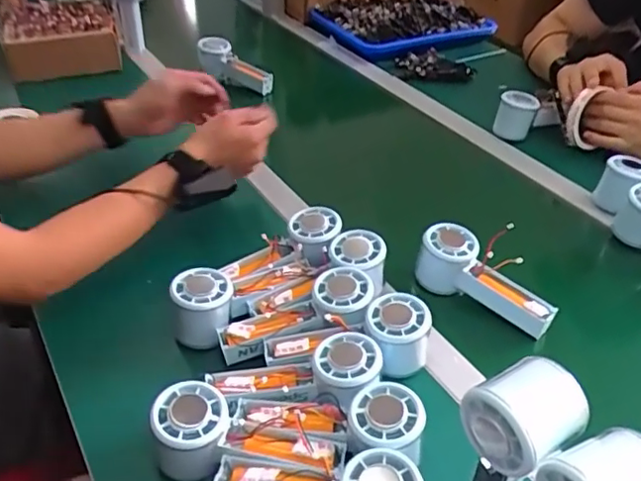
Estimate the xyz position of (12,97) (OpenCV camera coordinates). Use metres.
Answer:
(-0.574, -0.267, 1.092)

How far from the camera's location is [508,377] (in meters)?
0.376

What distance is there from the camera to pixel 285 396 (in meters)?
0.492

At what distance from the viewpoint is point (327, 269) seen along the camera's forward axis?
1.902ft

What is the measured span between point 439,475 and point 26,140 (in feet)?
2.192

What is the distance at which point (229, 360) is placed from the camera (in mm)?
549

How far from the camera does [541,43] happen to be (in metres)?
1.061

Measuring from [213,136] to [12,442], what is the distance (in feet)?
1.677

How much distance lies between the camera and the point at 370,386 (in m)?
0.468

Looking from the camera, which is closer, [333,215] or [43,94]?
[333,215]

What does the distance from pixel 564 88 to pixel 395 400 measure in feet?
2.081

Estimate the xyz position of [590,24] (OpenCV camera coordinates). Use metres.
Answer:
(0.491, -0.393, 1.066)

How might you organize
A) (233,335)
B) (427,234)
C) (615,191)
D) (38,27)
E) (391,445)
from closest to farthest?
(391,445) < (233,335) < (427,234) < (615,191) < (38,27)

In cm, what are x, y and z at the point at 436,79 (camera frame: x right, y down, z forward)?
(21.4, -29.7, 108.2)

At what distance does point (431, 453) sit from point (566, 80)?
24.20 inches

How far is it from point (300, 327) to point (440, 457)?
0.605ft

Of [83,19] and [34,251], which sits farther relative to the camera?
[83,19]

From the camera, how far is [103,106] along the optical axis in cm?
74.5

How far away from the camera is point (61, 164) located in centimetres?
79.6

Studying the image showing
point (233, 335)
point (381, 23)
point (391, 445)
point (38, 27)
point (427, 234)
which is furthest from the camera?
point (381, 23)

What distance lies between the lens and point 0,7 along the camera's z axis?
115.7 centimetres

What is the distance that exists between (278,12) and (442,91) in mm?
441

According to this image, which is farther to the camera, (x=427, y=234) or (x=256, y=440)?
(x=427, y=234)
